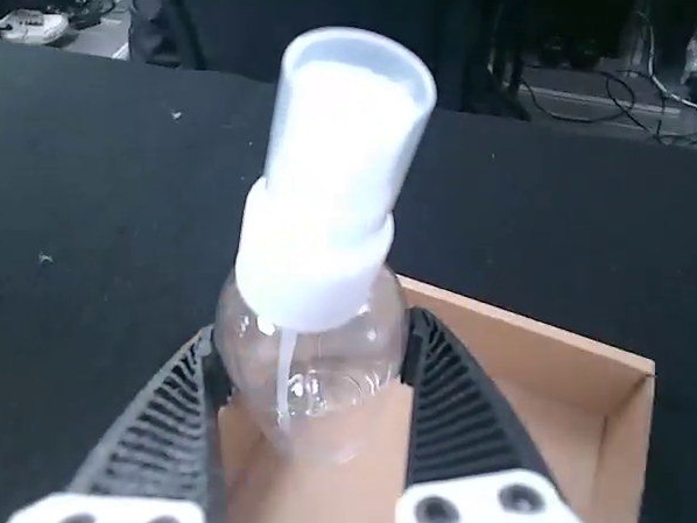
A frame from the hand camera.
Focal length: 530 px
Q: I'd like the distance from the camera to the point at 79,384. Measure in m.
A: 0.296 m
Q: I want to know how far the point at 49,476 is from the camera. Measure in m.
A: 0.267 m
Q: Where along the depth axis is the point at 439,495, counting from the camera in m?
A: 0.078 m
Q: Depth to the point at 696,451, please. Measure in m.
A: 0.240 m
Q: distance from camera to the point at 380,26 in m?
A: 0.662 m
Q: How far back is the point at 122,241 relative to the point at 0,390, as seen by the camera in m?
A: 0.054 m
